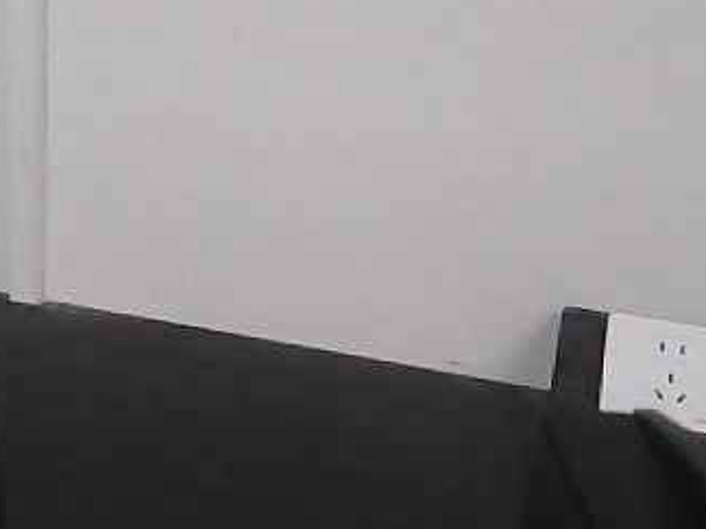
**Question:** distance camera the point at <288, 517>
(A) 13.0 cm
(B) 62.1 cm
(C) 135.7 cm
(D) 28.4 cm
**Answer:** B

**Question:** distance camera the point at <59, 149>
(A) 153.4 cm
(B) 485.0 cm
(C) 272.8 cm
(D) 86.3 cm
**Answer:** D

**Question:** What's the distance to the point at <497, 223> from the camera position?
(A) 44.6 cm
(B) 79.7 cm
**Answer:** B

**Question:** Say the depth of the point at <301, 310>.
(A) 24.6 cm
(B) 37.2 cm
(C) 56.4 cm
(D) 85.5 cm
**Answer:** D

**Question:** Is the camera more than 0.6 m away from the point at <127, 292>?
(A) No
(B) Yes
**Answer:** B

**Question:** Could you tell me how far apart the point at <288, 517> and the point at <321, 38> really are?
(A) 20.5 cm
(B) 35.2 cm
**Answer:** B

